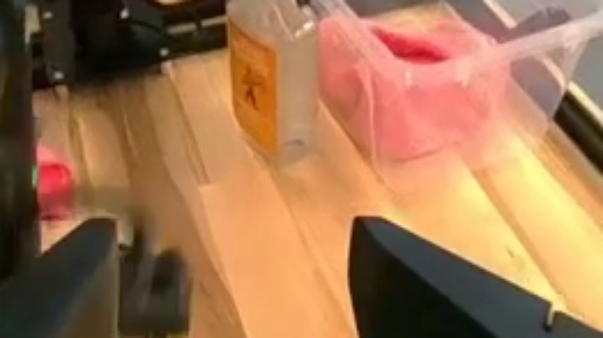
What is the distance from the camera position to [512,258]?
60.2cm

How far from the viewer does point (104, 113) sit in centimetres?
70.3

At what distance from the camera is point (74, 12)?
69.6cm

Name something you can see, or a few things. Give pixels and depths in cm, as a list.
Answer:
- spray bottle (272, 51): 57.1 cm

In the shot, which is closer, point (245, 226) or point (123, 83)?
point (245, 226)

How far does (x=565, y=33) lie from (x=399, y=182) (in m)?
0.178

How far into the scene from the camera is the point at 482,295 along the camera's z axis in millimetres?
84

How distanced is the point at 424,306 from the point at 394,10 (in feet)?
2.497

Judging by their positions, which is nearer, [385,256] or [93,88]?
[385,256]

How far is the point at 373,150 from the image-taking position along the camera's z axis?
64.9cm

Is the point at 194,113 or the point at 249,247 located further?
the point at 194,113

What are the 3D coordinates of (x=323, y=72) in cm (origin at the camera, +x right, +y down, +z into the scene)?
(1.7, -8.6, 66.6)

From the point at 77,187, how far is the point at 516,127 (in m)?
0.374

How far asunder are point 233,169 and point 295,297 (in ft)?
0.462

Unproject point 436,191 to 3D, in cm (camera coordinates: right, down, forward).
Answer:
(10.7, 1.8, 64.4)

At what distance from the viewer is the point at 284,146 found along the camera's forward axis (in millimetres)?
647

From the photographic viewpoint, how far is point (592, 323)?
22.24 inches

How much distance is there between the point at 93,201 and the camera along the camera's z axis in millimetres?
628
